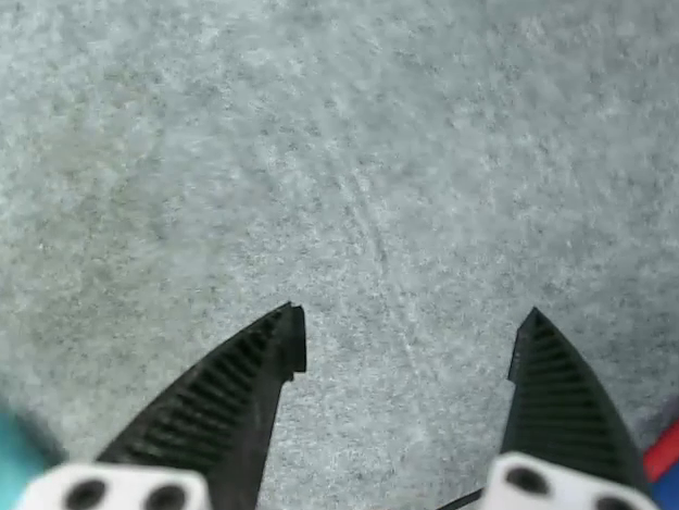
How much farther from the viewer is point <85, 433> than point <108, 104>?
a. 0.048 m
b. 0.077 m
a
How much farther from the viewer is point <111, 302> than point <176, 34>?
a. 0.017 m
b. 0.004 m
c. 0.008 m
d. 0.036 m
d
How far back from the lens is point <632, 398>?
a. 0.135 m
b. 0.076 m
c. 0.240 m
c
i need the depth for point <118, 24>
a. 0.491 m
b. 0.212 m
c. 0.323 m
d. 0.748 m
b
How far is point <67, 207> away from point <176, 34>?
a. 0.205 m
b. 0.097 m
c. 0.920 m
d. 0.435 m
b
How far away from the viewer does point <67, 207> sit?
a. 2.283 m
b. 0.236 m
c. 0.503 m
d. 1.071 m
b
